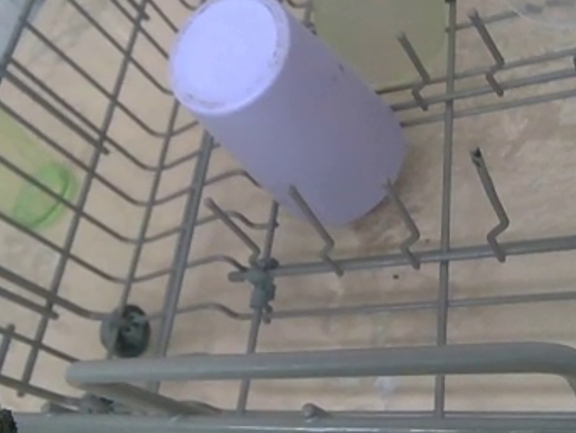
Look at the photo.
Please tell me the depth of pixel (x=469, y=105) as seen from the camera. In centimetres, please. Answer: 41.8
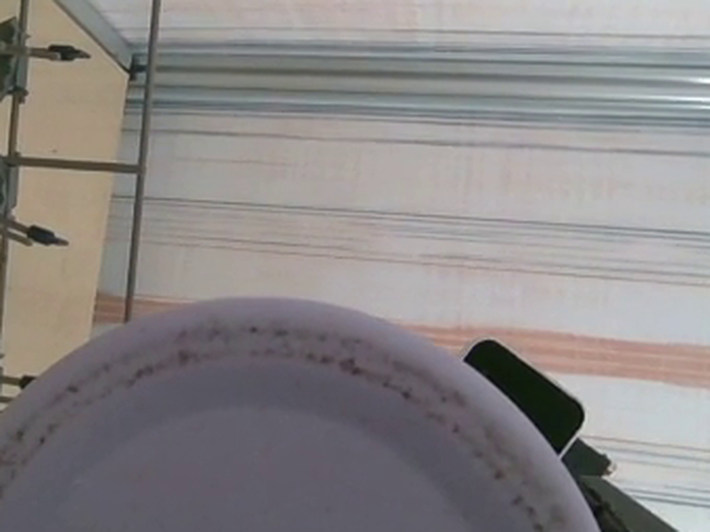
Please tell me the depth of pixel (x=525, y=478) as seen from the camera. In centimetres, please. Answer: 8.1
